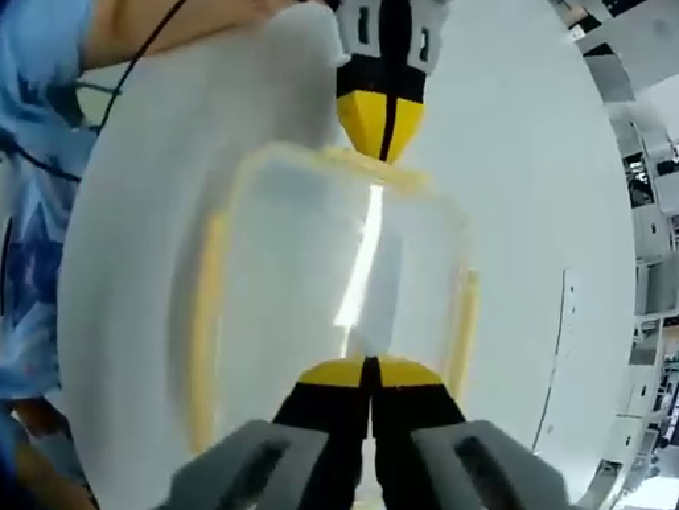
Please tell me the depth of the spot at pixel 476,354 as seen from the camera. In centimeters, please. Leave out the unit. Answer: 24.1
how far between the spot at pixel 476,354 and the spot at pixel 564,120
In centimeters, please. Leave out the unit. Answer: 50.8
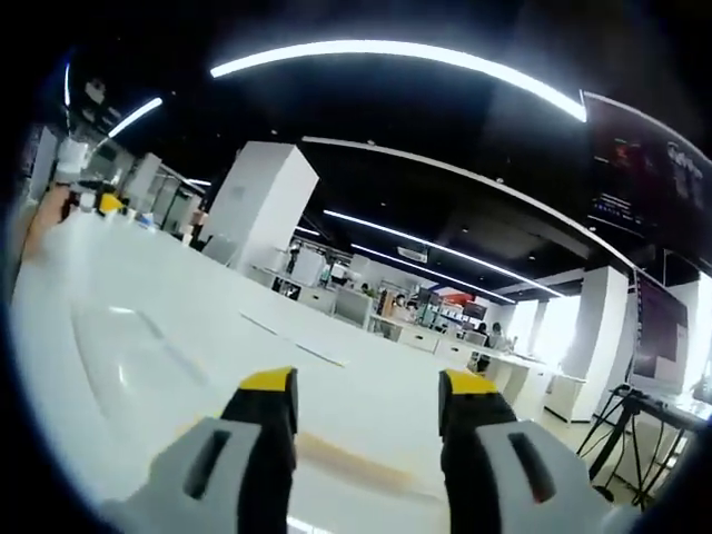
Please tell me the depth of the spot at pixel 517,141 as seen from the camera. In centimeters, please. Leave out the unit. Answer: 187.2
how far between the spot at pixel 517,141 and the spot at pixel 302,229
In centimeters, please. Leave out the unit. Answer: 455.4
